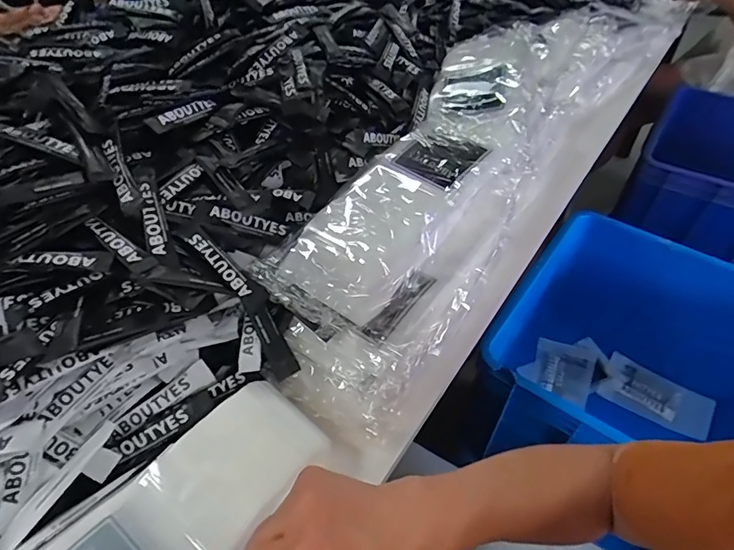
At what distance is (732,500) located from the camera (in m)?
0.25

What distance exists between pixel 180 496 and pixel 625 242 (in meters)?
0.81

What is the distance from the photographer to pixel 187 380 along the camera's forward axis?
1.475 feet

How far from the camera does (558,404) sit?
606 millimetres

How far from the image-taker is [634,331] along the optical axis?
916 mm

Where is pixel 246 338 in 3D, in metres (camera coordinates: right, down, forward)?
(-0.125, 0.066, 0.475)

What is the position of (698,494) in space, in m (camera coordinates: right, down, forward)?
(0.197, 0.131, 0.272)

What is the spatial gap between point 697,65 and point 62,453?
1.72m

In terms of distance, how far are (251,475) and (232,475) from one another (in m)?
0.02

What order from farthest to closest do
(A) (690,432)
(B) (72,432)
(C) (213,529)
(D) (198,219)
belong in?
(A) (690,432), (D) (198,219), (B) (72,432), (C) (213,529)

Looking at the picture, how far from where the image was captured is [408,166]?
55.3cm

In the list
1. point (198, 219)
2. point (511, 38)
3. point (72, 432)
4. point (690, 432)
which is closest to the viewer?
point (72, 432)

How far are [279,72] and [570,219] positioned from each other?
57.3cm

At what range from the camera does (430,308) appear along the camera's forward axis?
0.50 meters

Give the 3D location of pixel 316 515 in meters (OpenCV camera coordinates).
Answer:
(-0.027, 0.131, 0.248)

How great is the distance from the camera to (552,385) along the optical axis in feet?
3.09

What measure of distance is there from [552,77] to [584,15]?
313 mm

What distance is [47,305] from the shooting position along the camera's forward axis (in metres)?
0.41

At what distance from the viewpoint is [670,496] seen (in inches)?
11.20

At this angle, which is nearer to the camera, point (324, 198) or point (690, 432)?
point (324, 198)

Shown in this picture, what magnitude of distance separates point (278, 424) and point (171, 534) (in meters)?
0.12
